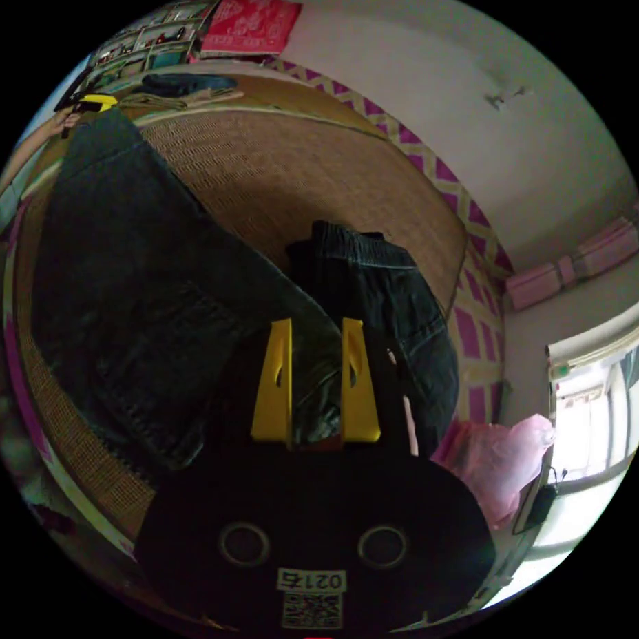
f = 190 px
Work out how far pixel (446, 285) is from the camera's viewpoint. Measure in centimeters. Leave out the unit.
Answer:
68
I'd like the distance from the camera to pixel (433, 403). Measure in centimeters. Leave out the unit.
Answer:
29
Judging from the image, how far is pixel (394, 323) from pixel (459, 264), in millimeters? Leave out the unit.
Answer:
915
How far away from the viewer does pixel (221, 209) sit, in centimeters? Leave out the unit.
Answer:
31
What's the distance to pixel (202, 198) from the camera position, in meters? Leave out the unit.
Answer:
0.30
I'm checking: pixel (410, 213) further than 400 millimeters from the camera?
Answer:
yes
